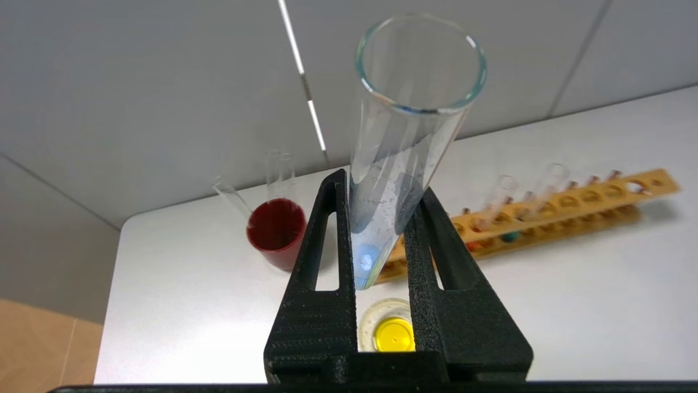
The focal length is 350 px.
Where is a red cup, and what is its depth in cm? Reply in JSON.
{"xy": [277, 219], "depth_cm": 52.0}
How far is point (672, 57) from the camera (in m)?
0.565
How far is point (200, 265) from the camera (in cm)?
57.2
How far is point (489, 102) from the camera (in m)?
0.575
